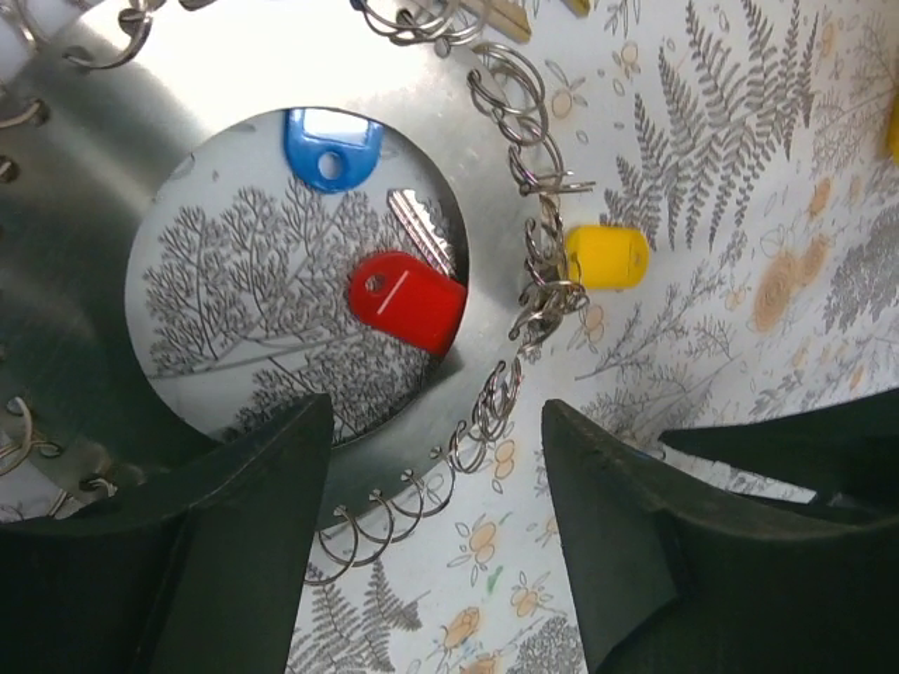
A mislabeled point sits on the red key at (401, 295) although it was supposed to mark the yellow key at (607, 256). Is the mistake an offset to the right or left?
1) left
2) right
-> 1) left
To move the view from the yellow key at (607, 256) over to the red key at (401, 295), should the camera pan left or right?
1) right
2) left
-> 2) left
